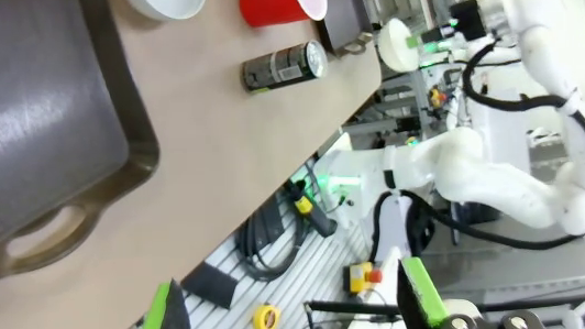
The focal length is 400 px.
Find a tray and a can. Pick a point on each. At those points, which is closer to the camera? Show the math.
Tray: at (36, 123), depth ~ 30.4 cm
Can: at (300, 63), depth ~ 50.2 cm
Comparison: 30.4 < 50.2
Answer: tray
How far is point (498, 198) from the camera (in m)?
0.782
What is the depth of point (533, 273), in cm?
257.3
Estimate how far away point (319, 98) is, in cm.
76.2
